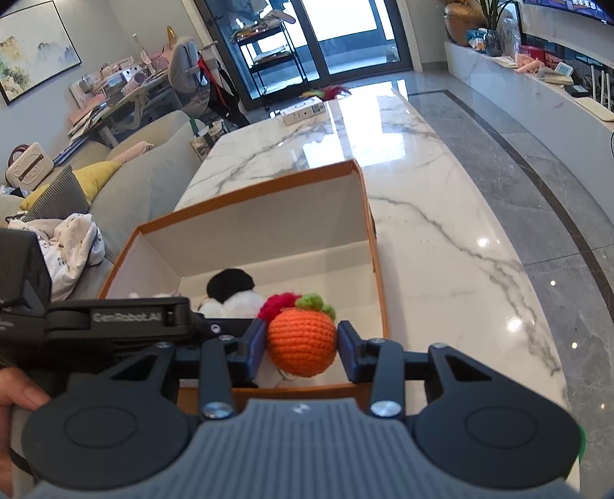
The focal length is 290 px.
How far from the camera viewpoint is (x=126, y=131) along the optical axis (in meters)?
1.613

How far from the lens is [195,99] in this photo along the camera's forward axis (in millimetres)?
1642

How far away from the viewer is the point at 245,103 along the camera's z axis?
2.357m

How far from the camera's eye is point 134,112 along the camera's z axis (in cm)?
151.3

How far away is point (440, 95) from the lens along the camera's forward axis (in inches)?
60.39

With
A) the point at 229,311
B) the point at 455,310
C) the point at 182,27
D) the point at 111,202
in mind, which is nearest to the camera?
the point at 229,311

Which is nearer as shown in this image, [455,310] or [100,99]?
[455,310]

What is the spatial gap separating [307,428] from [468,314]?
0.248m

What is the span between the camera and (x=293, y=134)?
668 mm

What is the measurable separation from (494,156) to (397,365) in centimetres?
128.4

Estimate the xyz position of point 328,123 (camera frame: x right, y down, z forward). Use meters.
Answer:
(0.061, -0.334, 0.649)

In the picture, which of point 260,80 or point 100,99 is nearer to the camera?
point 100,99

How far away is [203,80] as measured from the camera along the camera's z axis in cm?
160.0

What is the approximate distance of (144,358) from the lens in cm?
7.6

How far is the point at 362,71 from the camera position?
2179mm

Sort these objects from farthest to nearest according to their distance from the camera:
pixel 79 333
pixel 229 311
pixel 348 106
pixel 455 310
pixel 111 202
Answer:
pixel 111 202 → pixel 348 106 → pixel 455 310 → pixel 229 311 → pixel 79 333

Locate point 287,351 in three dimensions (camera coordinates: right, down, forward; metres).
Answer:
(-0.007, 0.038, 0.115)

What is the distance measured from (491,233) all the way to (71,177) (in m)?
1.241

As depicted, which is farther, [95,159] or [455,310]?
[95,159]

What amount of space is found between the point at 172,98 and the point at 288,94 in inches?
40.51

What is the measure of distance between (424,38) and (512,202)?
194.1 cm

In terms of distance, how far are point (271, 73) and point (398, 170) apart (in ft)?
7.867

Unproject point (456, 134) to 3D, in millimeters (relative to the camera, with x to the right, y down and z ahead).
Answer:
(749, -614, 1174)
